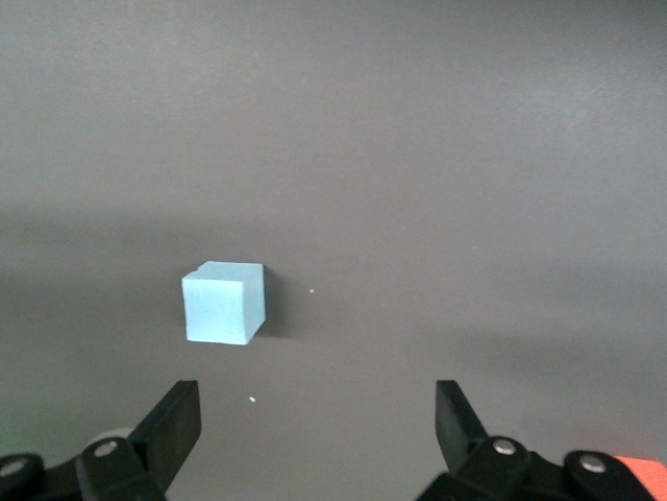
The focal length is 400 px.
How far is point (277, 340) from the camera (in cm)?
43.6
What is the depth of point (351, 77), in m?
0.361
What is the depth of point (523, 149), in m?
0.361
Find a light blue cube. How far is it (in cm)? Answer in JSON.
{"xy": [223, 292], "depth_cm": 36.3}
